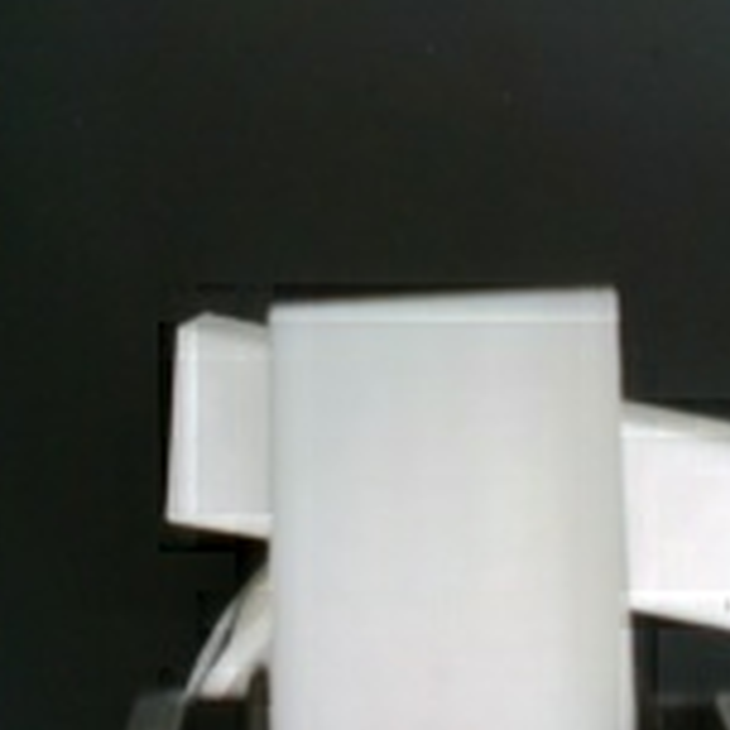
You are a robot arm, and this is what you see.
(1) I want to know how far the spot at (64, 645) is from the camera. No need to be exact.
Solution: 7 in.
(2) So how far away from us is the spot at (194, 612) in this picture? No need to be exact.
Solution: 7 in.
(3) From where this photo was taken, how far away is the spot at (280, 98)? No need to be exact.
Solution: 7 in.
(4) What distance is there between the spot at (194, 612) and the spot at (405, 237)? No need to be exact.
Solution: 3 in.
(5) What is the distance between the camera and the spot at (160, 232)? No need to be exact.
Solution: 7 in.
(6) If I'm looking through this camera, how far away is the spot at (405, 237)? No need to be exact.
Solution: 7 in.
